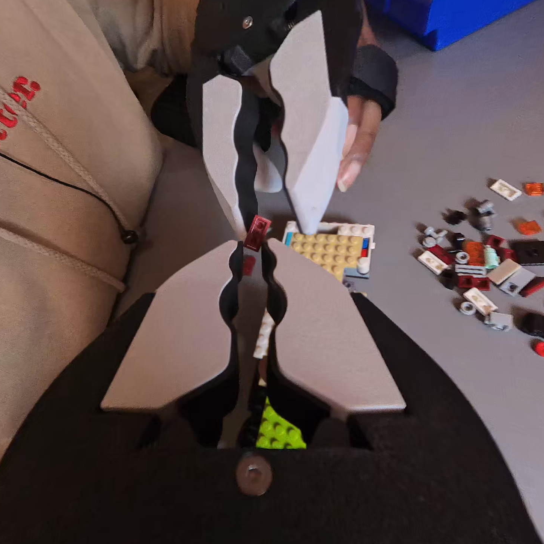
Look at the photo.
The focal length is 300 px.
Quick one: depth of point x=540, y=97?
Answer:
24.6 centimetres
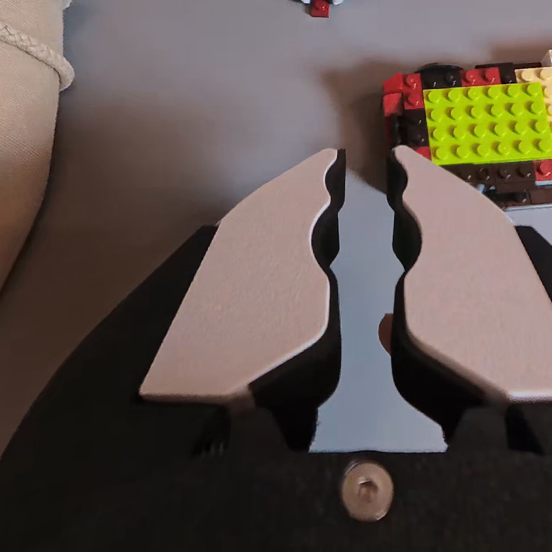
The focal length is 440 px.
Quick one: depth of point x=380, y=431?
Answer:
17.7 centimetres
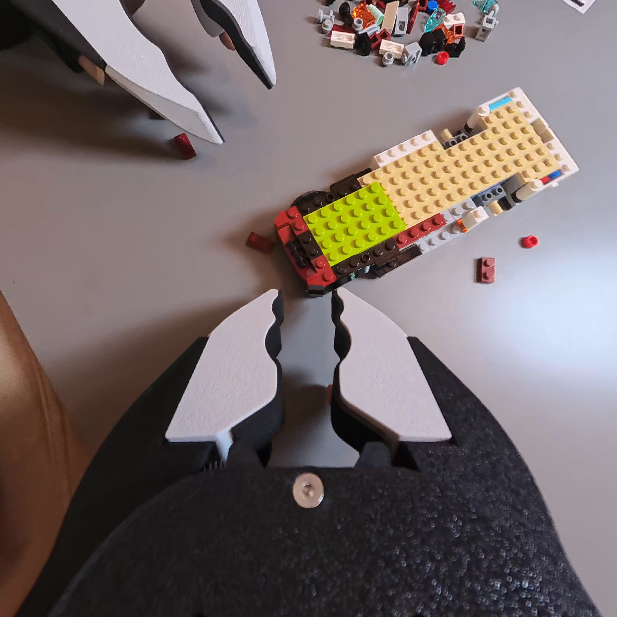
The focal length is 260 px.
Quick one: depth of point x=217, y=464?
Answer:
6.4 centimetres
